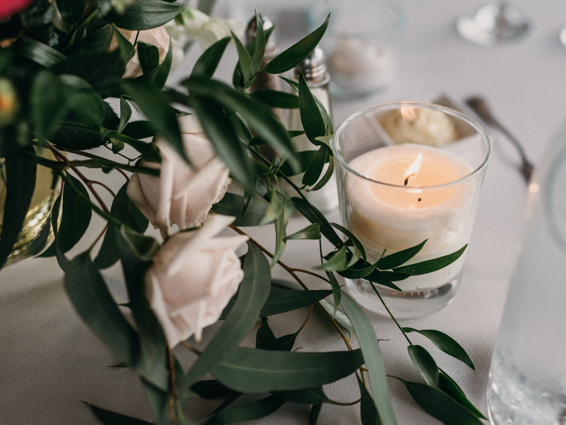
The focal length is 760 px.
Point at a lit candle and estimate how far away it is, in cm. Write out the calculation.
Position in the image: (410, 206)
Edge pixels: (372, 150), (457, 273)
Size in the image = √((457 − 372)² + (273 − 150)²) = 150 px
Actual size ≈ 7.4 cm
Depth = focal length × actual size ÷ size in the image = 760 × 7.4 ÷ 150 = 37.5 cm
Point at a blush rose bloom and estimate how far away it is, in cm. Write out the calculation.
Position in the image: (193, 278)
Edge pixels: (166, 339), (225, 216)
Size in the image = √((225 − 166)² + (339 − 216)²) = 136 px
Actual size ≈ 5.0 cm
Depth = focal length × actual size ÷ size in the image = 760 × 5.0 ÷ 136 = 27.9 cm
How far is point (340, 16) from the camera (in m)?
0.70
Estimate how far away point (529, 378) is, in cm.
32.5
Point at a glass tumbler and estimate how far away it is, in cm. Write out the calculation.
Position in the image: (410, 198)
Edge pixels: (408, 317), (410, 103)
Size in the image = √((410 − 408)² + (317 − 103)²) = 214 px
Actual size ≈ 11.2 cm
Depth = focal length × actual size ÷ size in the image = 760 × 11.2 ÷ 214 = 39.8 cm
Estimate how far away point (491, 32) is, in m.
0.65
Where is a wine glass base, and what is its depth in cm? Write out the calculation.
Position in the image: (493, 25)
Edge pixels: (457, 28), (529, 21)
Size in the image = √((529 − 457)² + (28 − 21)²) = 72 px
Actual size ≈ 6.2 cm
Depth = focal length × actual size ÷ size in the image = 760 × 6.2 ÷ 72 = 65.4 cm
